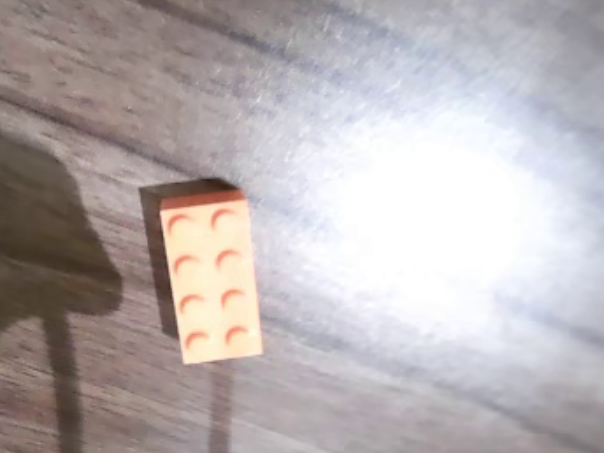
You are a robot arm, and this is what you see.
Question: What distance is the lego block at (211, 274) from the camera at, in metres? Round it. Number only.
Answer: 0.12

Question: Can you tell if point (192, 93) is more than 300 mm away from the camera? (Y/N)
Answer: N.

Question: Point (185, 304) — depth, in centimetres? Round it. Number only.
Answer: 12

